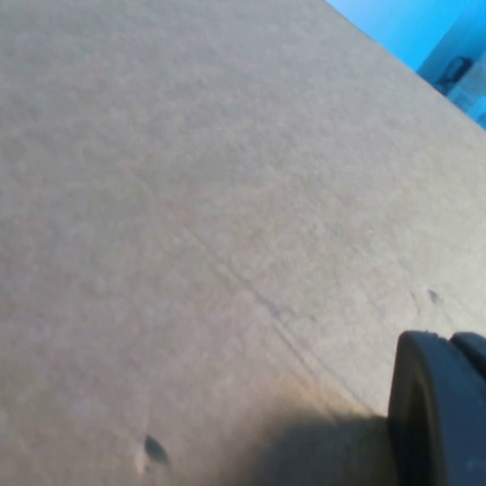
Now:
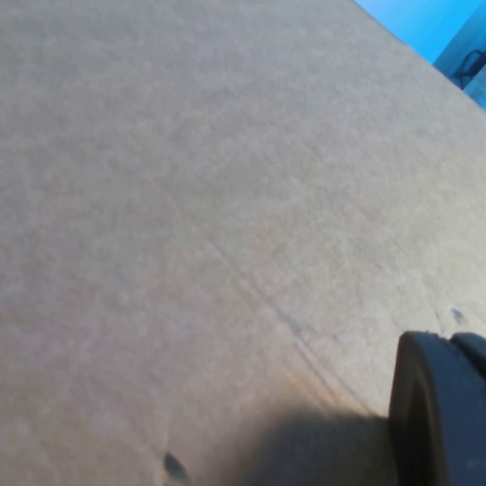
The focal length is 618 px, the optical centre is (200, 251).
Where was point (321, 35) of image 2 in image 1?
[293, 28]
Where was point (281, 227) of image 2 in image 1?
[257, 214]
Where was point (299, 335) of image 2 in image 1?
[277, 317]
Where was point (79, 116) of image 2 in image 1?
[51, 108]
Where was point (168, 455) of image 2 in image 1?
[148, 438]
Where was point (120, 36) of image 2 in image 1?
[91, 30]
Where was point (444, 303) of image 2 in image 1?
[420, 284]
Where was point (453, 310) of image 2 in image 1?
[429, 291]
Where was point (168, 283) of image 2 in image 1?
[145, 270]
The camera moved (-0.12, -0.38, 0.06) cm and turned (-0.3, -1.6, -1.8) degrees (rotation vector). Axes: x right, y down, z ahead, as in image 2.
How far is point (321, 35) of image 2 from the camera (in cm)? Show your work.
In image 1: (293, 28)
Lens distortion: small
With the camera's turn undone = (293, 28) rotated by (0.3, 1.6, 1.8) degrees = (318, 27)
Shift in y = 27 − 35 = -8 px, too small to triangulate
Estimated depth ≈ 27.4 cm
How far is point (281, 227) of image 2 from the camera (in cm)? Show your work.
In image 1: (257, 214)
Lens distortion: small
With the camera's turn undone = (257, 214) rotated by (0.3, 1.6, 1.8) degrees = (276, 213)
Shift in y = 213 − 227 = -14 px
Pixels from centre = 213 − 251 = -38 px
Depth = (focal length × move down − pixels from centre × move ahead) / shift = (618 × (-0.38) − (-38) × 0.06) / (-14) = (-234.84 − (-2.28)) / (-14) = -232.56 / (-14) = 16.6 cm
